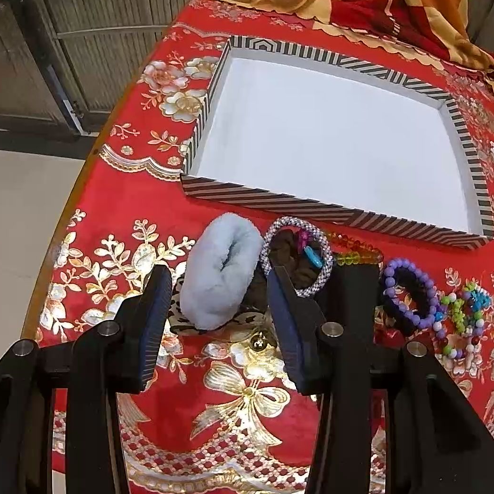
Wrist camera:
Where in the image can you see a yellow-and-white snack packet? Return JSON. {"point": null}
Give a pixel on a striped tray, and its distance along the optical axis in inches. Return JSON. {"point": [260, 199], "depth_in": 9}
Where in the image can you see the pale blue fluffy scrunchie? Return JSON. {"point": [222, 275]}
